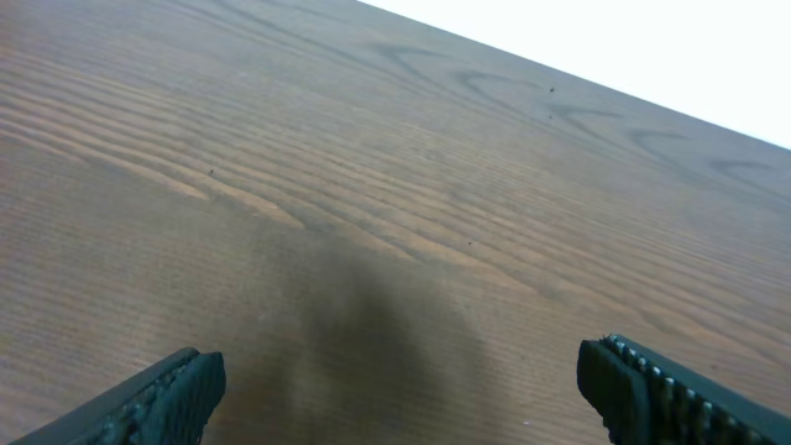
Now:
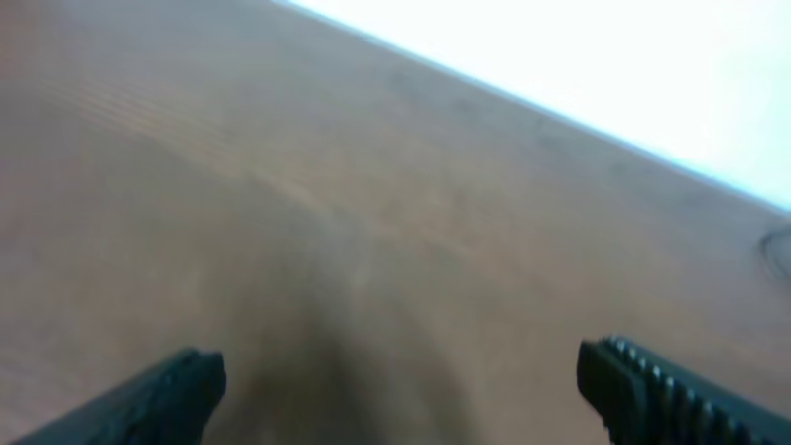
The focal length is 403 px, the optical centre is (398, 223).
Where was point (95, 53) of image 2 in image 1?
[40, 59]
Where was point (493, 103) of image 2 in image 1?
[498, 70]
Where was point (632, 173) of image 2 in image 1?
[657, 142]
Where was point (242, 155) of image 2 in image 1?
[206, 168]
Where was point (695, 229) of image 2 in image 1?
[729, 204]
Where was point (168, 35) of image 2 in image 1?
[125, 26]
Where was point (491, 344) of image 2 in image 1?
[486, 375]
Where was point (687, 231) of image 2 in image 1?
[720, 208]
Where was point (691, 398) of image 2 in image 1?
on the gripper
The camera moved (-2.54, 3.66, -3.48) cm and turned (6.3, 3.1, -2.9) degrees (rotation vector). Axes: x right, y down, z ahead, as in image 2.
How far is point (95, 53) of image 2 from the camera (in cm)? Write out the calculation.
Match in image 1: (40, 59)
Lens distortion: small
Without the rotation = (40, 59) rotated by (-6.3, -3.1, 2.9) degrees = (23, 84)
Disparity in x = 23 - 95 = -72 px
Pixels from centre = 23 - 398 = -375 px
Depth = (focal length · move right - pixels from centre · move ahead) / disparity = (403 · (-2.54) - (-375) · (-3.48)) / (-72) = (-1023.62 - 1305) / (-72) = -2328.62 / (-72) = 32.3 cm
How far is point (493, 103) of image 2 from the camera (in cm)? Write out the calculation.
Match in image 1: (498, 70)
Lens distortion: small
Without the rotation = (498, 70) rotated by (-6.3, -3.1, 2.9) degrees = (478, 125)
Disparity in y = 125 - 103 = 22 px
Pixels from centre = 125 - 223 = -98 px
Depth = (focal length · move down - pixels from centre · move ahead) / disparity = (403 · 3.66 - (-98) · (-3.48)) / 22 = (1474.98 - 341.04) / 22 = 1133.94 / 22 = 51.5 cm
